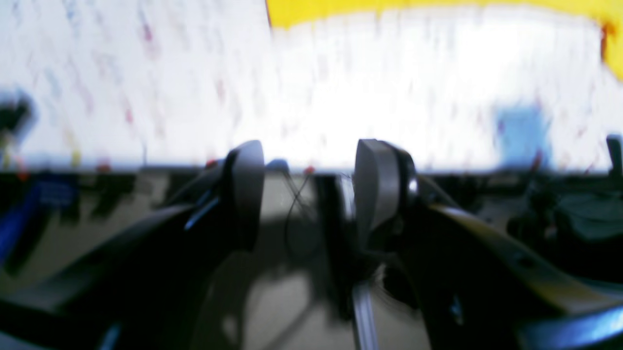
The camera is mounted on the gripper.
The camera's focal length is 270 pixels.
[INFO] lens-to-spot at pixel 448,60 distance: 26.4 centimetres
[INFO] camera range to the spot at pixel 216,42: 22.6 centimetres
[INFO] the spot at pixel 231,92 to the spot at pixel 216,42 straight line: 4.5 centimetres
